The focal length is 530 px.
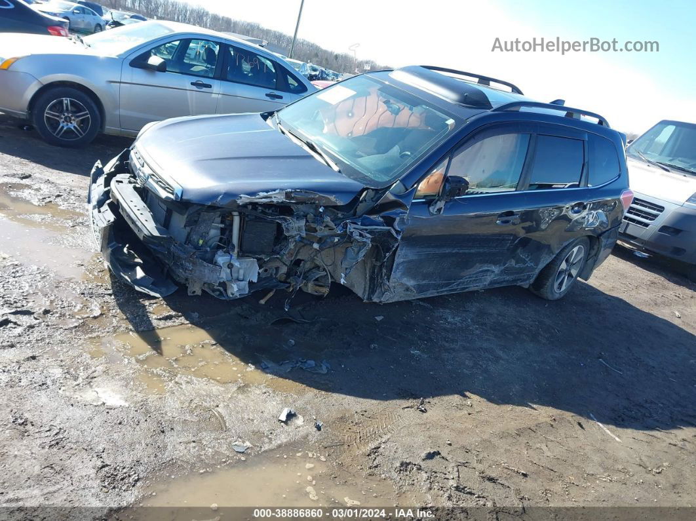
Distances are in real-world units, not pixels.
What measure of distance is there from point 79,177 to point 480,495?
5347mm

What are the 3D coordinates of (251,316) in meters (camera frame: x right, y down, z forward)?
(-0.75, 0.43, 4.14)

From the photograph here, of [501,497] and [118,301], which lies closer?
[501,497]

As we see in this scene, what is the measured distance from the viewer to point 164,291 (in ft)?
12.4

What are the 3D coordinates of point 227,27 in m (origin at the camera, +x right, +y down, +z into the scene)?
(-17.82, -34.47, 78.94)

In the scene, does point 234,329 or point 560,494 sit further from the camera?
point 234,329

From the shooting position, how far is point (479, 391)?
4.14 m

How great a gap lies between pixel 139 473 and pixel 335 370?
1576 mm

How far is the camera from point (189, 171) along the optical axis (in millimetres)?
3701

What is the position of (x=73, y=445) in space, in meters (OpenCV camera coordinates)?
(-1.35, 0.91, 2.62)

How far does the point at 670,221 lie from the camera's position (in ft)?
27.0

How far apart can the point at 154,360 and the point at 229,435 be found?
80cm

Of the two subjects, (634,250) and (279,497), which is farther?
(634,250)

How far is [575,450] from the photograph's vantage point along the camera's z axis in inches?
148

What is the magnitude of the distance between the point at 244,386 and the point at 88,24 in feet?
102

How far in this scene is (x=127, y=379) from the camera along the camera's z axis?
319 centimetres

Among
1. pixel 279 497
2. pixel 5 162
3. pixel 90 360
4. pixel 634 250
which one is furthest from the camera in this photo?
pixel 634 250

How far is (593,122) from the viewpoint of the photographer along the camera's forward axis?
5902mm

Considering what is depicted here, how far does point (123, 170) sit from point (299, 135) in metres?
1.53

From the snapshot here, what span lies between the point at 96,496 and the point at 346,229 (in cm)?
223

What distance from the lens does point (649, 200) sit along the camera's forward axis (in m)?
8.54

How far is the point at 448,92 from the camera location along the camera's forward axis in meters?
4.77

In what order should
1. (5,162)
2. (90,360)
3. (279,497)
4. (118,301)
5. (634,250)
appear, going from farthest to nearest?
(634,250), (5,162), (118,301), (90,360), (279,497)
